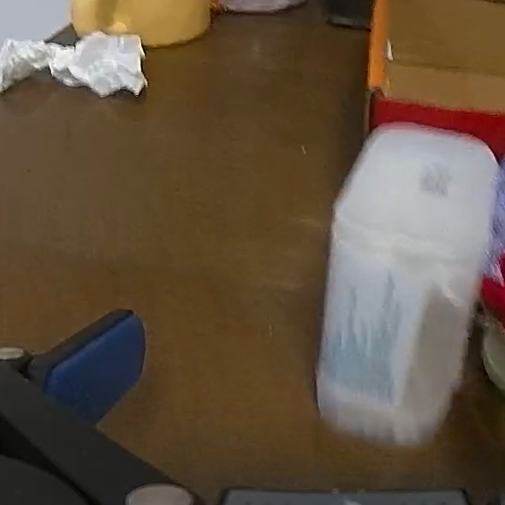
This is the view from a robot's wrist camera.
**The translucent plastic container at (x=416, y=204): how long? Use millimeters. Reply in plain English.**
At its longest, the translucent plastic container at (x=416, y=204) measures roughly 104 mm.

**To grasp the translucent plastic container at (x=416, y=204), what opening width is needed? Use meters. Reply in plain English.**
The width of the translucent plastic container at (x=416, y=204) is 0.042 m.

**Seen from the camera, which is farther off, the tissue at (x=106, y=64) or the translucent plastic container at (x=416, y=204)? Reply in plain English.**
Looking at the tissue at (x=106, y=64) and the translucent plastic container at (x=416, y=204), the one further back is the tissue.

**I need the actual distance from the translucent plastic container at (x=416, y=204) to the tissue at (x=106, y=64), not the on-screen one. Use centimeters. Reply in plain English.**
The straight-line distance between the translucent plastic container at (x=416, y=204) and the tissue at (x=106, y=64) is 31.5 cm.

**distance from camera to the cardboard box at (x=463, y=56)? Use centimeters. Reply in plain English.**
The depth of the cardboard box at (x=463, y=56) is 48.5 cm.

